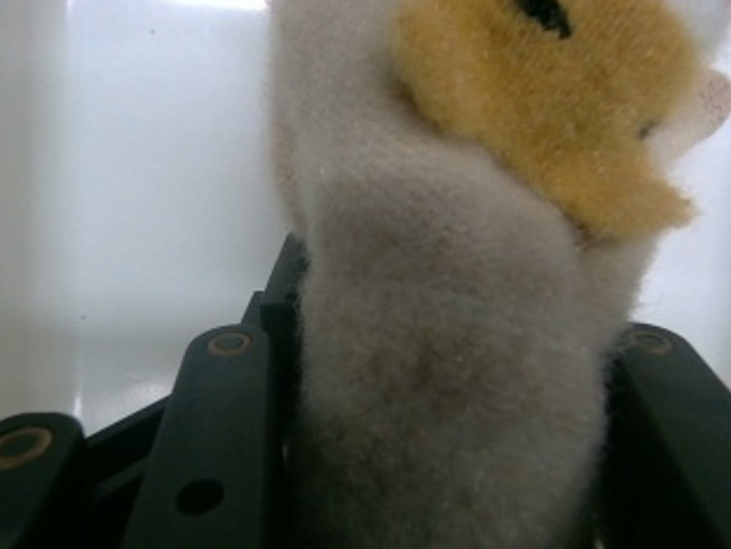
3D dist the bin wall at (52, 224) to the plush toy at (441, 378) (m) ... 0.097
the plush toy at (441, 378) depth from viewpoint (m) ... 0.064
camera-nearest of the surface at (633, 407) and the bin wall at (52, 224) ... surface at (633, 407)
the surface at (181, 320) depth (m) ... 0.122
